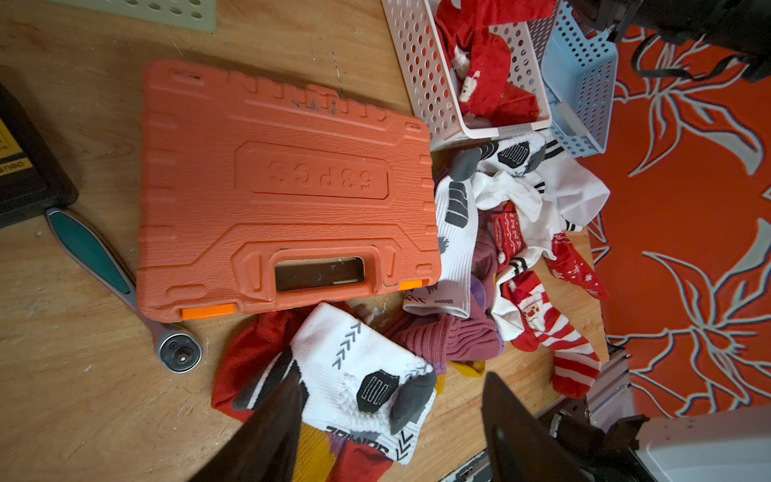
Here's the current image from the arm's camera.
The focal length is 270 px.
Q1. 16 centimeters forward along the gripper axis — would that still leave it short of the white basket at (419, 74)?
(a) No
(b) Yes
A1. (b) Yes

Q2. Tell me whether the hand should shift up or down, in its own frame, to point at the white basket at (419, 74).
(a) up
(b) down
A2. (a) up

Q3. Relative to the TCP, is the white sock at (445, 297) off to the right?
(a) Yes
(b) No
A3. (a) Yes

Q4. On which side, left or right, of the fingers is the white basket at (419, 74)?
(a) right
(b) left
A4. (a) right

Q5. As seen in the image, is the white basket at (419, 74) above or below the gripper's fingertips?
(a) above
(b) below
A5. (a) above

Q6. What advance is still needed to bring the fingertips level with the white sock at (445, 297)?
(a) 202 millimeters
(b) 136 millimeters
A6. (a) 202 millimeters

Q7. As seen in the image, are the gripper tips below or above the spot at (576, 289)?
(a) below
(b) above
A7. (a) below

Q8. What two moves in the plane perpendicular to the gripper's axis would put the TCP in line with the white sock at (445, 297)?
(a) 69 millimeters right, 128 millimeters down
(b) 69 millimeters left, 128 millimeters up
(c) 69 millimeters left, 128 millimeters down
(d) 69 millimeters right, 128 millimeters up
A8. (a) 69 millimeters right, 128 millimeters down

